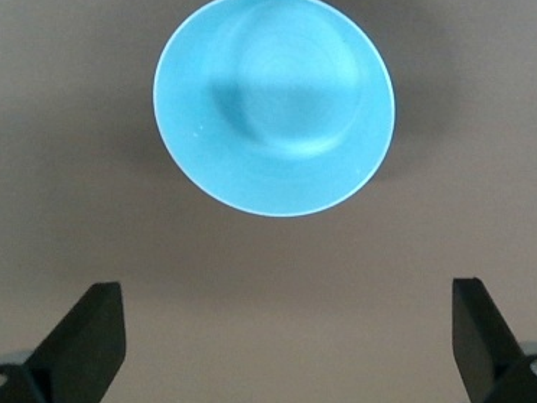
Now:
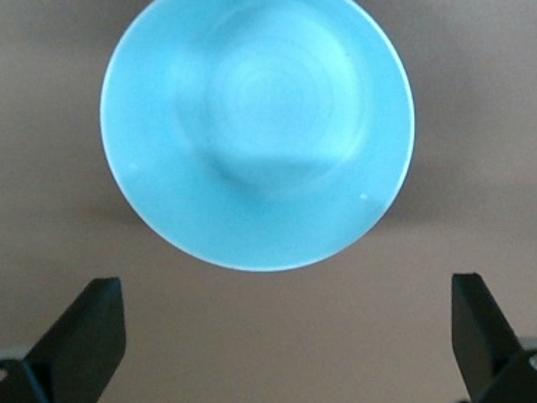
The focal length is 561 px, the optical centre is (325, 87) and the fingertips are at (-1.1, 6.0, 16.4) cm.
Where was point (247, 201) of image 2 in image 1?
[271, 160]
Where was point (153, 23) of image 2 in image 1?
[188, 33]
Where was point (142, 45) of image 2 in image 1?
[180, 49]
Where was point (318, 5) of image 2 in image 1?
[323, 10]
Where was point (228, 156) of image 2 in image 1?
[254, 125]
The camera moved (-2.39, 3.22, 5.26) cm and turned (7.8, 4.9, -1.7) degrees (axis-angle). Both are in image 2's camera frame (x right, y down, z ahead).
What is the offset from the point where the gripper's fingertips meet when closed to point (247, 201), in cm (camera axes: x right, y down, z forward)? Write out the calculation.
In image 1: (271, 160)
Lens distortion: small
With the camera's turn undone = (271, 160) rotated by (-7.8, -4.9, 1.7) degrees = (216, 239)
Parallax in y = 239 - 201 = 38 px
Pixels from centre = 239 - 87 = 152 px
Depth = (focal length * move down - pixels from centre * move ahead) / parallax = (561 * 3.22 - 152 * 5.26) / 38 = (1806.42 - 799.52) / 38 = 1006.9 / 38 = 26.5 cm
Right of the camera = (x - centre x) * depth / focal length = (247 - 325) * 26.5 / 561 = -3.7 cm
Down from the camera = (y - centre y) * depth / focal length = (201 - 87) * 26.5 / 561 = 5.4 cm
Offset = (right, down, depth) - fingertips = (-3.7, 5.4, 26.5) - (-1.1, 6.0, 16.4) = (-2.6, -0.6, 10.1) cm
Between the fingers? no
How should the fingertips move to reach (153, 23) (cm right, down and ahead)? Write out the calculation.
In image 1: (188, 33)
Lens distortion: small
With the camera's turn undone = (188, 33) rotated by (-7.8, -4.9, 1.7) degrees = (137, 104)
Parallax in y = 104 - 23 = 81 px
Pixels from centre = 104 - 87 = 17 px
Depth = (focal length * move down - pixels from centre * move ahead) / parallax = (561 * 3.22 - 17 * 5.26) / 81 = (1806.42 - 89.42) / 81 = 1717 / 81 = 21.2 cm
Right of the camera = (x - centre x) * depth / focal length = (153 - 325) * 21.2 / 561 = -6.5 cm
Down from the camera = (y - centre y) * depth / focal length = (23 - 87) * 21.2 / 561 = -2.4 cm
Offset = (right, down, depth) - fingertips = (-6.5, -2.4, 21.2) - (-1.1, 6.0, 16.4) = (-5.4, -8.4, 4.8) cm
Between the fingers? no
